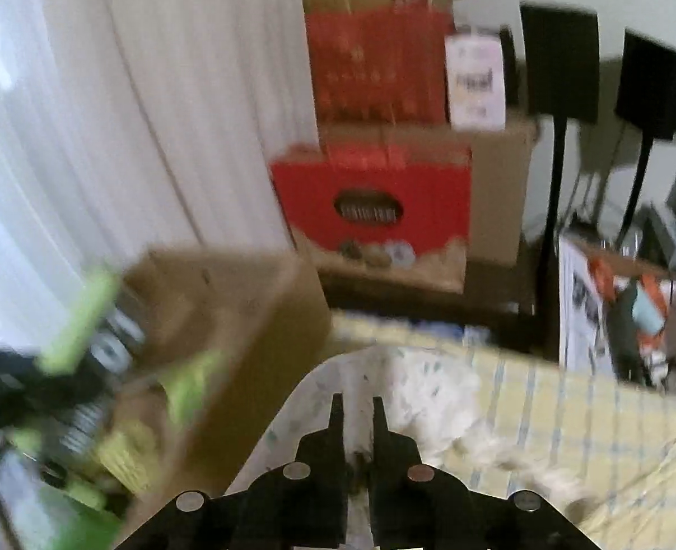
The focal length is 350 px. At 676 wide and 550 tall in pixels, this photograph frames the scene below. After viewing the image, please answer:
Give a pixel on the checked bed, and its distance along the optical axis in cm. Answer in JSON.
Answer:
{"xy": [615, 447], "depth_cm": 17.9}

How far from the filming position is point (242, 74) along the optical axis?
362 mm

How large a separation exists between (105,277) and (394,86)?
505 millimetres

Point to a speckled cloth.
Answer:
(319,391)

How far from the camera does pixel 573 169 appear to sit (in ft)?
2.439

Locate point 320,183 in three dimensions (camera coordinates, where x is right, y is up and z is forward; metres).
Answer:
(-0.030, 0.148, 0.540)

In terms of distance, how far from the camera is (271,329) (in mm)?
239

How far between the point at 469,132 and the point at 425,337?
0.355m

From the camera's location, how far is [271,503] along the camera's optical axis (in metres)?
0.061

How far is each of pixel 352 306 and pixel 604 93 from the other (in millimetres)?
814

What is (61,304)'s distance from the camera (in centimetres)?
33.8

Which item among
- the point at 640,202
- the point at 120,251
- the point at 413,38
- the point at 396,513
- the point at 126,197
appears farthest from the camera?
the point at 640,202

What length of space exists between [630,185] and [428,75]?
684 millimetres

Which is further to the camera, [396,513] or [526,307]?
[526,307]

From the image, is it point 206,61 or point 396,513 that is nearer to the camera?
point 396,513

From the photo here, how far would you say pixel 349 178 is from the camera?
514 mm

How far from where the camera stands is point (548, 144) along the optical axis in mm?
734

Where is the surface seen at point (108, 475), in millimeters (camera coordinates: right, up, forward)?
(-210, -170, 217)

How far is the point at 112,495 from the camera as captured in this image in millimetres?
208
